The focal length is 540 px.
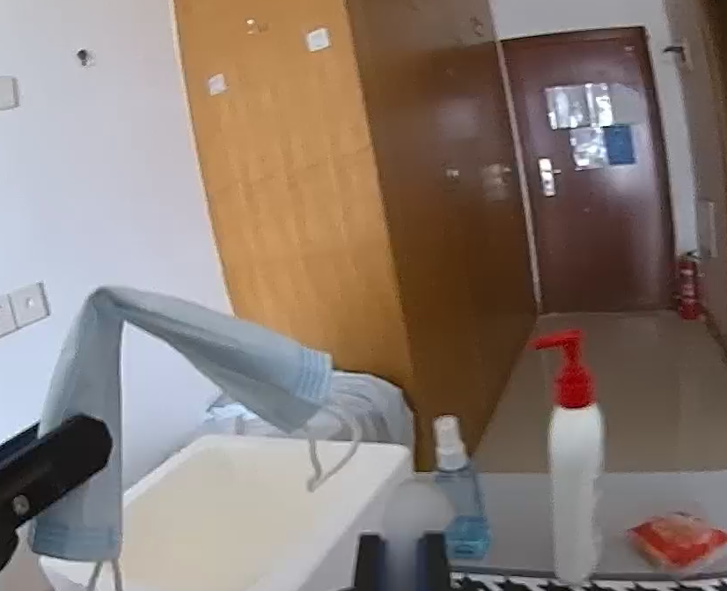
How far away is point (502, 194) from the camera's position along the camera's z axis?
2.94 metres

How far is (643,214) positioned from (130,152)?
3.19m

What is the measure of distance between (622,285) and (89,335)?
3828mm

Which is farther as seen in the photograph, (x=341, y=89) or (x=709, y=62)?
(x=709, y=62)

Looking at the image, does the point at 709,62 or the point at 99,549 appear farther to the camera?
the point at 709,62

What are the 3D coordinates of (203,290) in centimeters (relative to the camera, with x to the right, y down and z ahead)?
(-48.9, -2.9, 161.5)

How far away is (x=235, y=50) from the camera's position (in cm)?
148.9

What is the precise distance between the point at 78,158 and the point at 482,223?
1748 mm

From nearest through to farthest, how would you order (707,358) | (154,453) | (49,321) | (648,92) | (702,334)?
(49,321) → (154,453) → (707,358) → (702,334) → (648,92)

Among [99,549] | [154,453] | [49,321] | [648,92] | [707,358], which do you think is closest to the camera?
[99,549]

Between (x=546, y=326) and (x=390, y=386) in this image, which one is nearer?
(x=390, y=386)

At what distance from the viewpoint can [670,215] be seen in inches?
127.56

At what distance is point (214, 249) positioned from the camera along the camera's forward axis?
167.4 cm

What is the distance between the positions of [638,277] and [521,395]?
1.60m

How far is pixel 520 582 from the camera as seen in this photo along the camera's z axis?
37.0 cm

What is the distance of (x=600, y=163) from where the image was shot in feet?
11.06

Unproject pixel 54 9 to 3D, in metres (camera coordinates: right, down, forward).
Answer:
(-0.824, -0.821, 1.132)

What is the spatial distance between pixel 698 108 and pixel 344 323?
8.272 feet

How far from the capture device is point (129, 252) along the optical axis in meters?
1.37

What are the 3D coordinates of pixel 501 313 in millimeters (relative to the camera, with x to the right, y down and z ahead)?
(691, 78, 2664)

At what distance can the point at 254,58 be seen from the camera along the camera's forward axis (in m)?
1.47

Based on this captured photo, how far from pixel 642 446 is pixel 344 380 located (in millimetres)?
1195

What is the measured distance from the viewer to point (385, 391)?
147.4 centimetres
